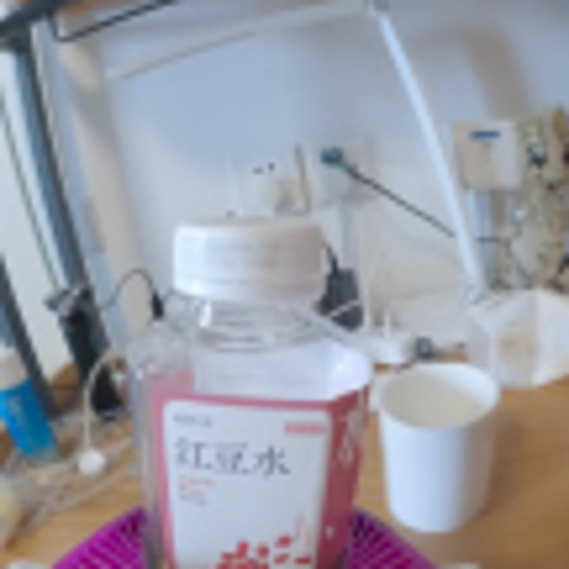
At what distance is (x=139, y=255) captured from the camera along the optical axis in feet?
2.016

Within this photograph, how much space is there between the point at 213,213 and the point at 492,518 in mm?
476

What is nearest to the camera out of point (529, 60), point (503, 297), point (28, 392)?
point (28, 392)

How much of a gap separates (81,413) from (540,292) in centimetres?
50.2

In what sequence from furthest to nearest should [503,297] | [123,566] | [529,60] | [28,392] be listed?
[529,60]
[503,297]
[28,392]
[123,566]

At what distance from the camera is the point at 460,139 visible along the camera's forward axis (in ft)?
1.619

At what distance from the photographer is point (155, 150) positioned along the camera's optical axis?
57.1 cm

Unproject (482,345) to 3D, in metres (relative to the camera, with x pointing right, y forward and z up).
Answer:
(0.186, 0.401, -0.053)

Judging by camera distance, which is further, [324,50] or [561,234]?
[324,50]

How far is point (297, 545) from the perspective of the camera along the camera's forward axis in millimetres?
98

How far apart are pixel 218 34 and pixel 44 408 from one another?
1.463 feet

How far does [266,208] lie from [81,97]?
302mm

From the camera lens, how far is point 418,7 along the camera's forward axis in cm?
49.4

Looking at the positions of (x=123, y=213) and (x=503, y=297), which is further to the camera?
(x=123, y=213)

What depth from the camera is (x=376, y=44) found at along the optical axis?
1.682 feet

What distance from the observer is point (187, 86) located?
54.4 cm

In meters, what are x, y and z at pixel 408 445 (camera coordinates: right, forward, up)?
(0.071, 0.242, -0.089)

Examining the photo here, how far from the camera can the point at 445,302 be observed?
0.556 meters

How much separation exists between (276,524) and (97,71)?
2.030ft

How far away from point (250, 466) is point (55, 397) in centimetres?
49.4

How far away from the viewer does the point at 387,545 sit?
4.46 inches

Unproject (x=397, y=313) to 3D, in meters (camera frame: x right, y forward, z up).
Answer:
(0.139, 0.553, -0.034)

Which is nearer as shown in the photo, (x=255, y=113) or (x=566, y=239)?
(x=566, y=239)
